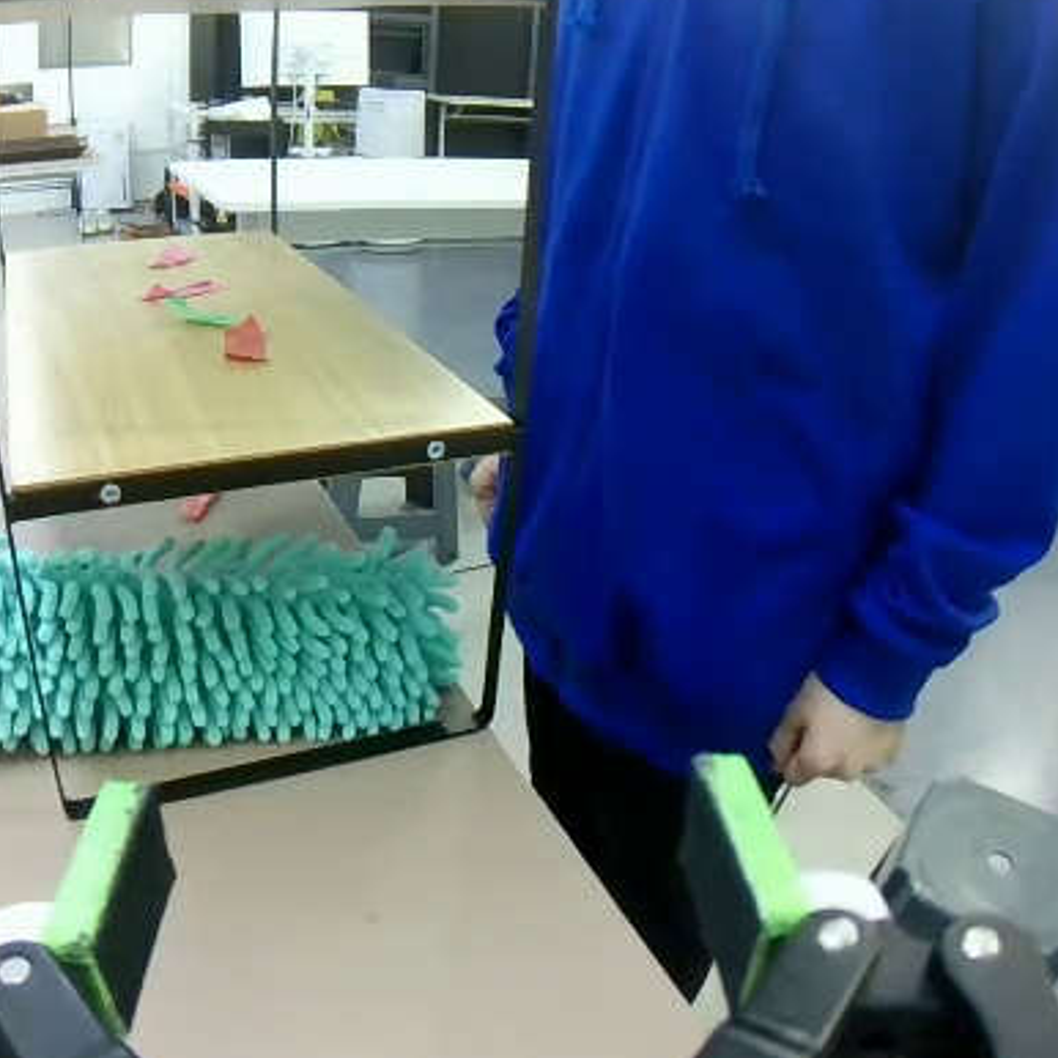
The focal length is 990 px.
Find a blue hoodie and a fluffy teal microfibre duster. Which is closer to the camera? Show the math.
Blue hoodie: at (823, 237), depth ≈ 37.8 cm
Fluffy teal microfibre duster: at (165, 642), depth ≈ 44.4 cm
Depths: 37.8 < 44.4
Closer to the camera: blue hoodie
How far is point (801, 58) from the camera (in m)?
0.351
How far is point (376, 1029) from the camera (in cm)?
32.4
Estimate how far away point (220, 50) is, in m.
5.843
